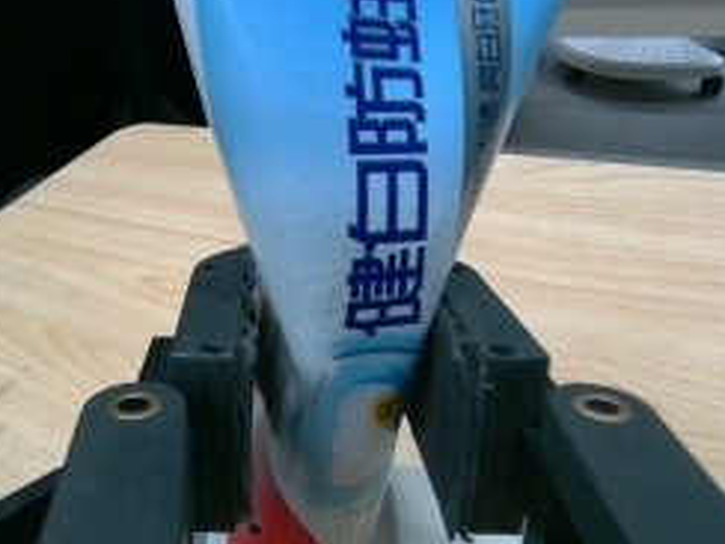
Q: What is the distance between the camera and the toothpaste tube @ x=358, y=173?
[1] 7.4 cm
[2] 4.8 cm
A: 1
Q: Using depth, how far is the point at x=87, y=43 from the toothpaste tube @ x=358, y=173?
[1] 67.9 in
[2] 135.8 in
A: 1
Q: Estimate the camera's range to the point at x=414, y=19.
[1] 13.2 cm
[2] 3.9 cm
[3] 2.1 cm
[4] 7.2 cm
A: 4
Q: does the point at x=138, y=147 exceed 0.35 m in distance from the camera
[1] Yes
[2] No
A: 1
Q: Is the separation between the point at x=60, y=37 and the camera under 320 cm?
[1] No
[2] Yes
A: 2
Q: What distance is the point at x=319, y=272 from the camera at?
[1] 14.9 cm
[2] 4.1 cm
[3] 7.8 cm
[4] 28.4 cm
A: 3
